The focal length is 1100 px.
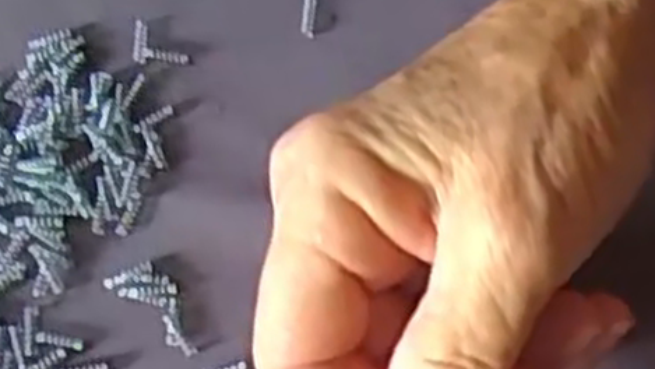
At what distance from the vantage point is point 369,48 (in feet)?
0.988

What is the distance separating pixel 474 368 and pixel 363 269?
2.9cm

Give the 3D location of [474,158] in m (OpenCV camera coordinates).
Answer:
(0.028, -0.005, 0.209)

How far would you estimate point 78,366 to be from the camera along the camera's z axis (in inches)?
10.87

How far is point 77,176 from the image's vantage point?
0.950 feet

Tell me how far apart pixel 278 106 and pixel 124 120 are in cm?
4.0

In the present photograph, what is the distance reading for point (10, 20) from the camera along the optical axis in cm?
30.4

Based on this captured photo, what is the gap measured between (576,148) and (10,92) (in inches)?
6.31

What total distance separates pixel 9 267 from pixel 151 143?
0.047 metres

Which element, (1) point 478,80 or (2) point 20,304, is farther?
(2) point 20,304

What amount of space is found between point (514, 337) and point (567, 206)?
27 mm

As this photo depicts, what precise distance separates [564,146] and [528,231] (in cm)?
1.9

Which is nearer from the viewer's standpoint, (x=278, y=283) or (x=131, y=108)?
(x=278, y=283)

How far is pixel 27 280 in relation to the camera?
28.3 cm

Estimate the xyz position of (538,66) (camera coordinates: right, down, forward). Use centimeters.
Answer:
(4.1, -2.3, 21.2)

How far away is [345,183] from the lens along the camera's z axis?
21.5 cm

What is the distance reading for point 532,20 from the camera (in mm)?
221

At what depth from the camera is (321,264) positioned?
0.217m

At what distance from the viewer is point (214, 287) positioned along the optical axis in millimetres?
280

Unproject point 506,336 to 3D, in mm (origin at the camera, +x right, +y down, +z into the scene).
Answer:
(34, 29, 207)
